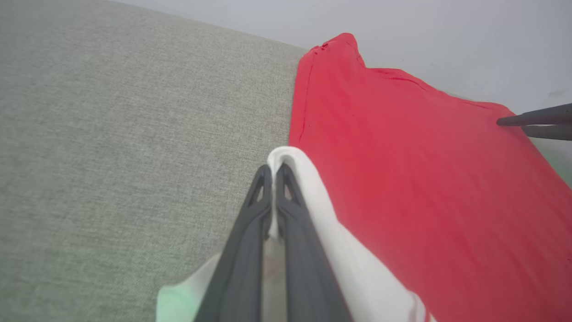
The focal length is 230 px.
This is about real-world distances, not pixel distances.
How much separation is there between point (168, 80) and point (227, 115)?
0.063 metres

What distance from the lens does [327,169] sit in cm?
17.6

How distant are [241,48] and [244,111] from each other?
0.405 feet

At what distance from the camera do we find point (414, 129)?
24.5cm

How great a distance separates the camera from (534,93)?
55.3 cm

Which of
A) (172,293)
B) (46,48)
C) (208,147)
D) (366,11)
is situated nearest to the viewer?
(172,293)

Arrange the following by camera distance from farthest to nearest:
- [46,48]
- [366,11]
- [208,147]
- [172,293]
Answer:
[366,11] > [46,48] > [208,147] > [172,293]

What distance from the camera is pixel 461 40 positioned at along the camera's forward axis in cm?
46.4

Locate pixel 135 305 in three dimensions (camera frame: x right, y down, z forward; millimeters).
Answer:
(-68, 65, 100)

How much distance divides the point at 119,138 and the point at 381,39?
512mm

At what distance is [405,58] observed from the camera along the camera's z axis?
0.500 metres

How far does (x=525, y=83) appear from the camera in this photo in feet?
1.747

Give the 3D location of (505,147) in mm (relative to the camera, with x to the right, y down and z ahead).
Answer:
(276, -16, 275)

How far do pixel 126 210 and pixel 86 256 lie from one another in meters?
0.026

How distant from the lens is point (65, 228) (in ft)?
0.356

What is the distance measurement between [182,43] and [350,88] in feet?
0.636

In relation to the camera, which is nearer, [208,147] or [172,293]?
[172,293]

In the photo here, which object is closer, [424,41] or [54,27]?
[54,27]

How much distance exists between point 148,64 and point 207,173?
0.133 meters

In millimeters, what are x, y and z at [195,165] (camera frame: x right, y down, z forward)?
(-60, 3, 148)

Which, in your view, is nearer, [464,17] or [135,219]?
[135,219]

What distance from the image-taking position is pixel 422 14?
43.0 cm

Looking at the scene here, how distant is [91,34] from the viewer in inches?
8.35
